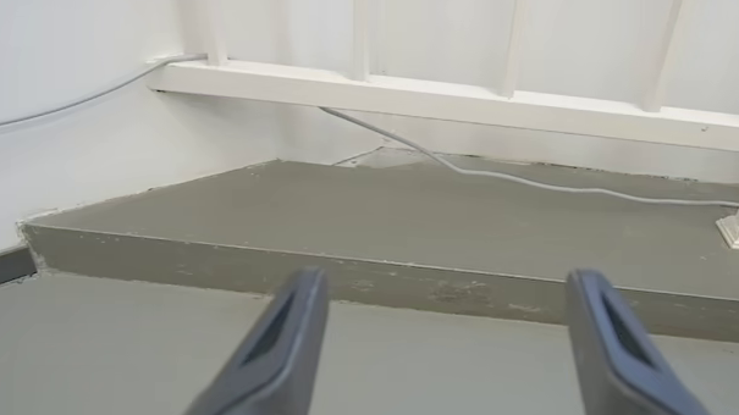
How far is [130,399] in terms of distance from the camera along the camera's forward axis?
2.249 ft

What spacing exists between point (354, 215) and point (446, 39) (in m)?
0.356

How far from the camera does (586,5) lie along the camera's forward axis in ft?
3.118

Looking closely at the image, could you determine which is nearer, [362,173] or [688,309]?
[688,309]

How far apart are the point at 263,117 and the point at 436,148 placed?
12.06 inches

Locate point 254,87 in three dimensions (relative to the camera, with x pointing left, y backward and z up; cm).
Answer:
(15.2, -83.5, 16.2)

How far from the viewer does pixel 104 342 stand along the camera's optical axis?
76.1 cm

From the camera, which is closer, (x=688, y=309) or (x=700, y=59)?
(x=688, y=309)

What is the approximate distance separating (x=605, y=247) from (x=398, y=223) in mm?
302

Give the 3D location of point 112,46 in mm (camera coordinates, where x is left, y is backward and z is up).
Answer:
(322, -796, 202)

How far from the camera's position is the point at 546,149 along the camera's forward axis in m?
1.062

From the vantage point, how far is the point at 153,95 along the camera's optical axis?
2.818 feet

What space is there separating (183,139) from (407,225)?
357 mm

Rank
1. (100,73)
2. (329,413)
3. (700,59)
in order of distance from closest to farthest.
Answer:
1. (329,413)
2. (100,73)
3. (700,59)

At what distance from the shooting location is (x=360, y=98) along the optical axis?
0.820 meters

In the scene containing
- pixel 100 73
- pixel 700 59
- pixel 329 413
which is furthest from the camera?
pixel 700 59

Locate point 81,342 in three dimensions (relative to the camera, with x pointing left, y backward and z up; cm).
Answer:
(35.8, -76.1, -16.9)

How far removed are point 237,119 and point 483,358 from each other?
526 mm

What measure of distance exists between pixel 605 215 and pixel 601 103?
203mm

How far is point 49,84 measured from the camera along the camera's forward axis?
773mm

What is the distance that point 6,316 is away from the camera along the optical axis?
2.616ft

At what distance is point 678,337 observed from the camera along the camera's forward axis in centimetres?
77.4

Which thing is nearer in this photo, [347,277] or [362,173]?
[347,277]
